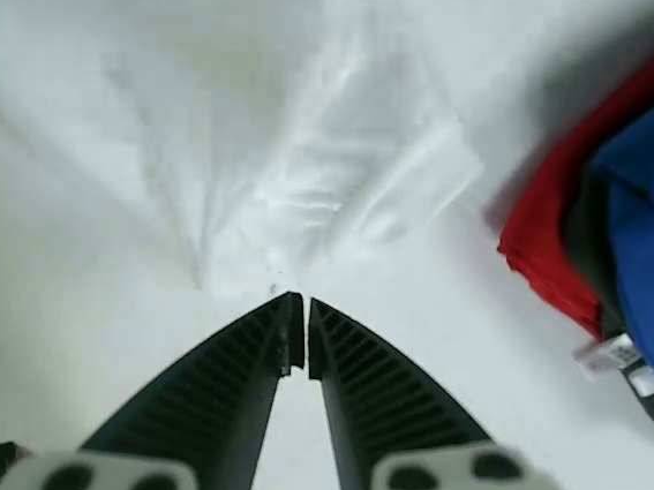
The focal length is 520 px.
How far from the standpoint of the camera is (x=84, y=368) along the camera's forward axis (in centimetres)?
21.2

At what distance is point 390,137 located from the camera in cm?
18.9

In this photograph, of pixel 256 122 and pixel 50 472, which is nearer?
pixel 50 472

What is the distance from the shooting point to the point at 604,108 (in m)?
0.18

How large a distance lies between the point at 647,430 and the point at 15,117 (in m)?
0.30

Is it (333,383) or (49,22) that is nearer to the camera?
(333,383)

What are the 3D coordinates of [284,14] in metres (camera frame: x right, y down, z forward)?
(-0.014, -0.076, 0.171)

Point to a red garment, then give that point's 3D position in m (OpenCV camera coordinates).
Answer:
(541,238), at (0.075, -0.002, 0.186)

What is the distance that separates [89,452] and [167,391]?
1.9 cm

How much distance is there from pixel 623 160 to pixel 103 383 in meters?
0.20

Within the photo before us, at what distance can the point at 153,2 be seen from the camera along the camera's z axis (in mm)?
167

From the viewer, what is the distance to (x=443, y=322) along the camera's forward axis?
219 mm

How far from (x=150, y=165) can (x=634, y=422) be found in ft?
0.79

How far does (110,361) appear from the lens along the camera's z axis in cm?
21.2

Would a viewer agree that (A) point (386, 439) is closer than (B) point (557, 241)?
Yes

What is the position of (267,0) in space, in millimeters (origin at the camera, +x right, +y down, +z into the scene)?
(-20, -80, 169)

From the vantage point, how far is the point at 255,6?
0.556 feet

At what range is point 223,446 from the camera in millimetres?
84
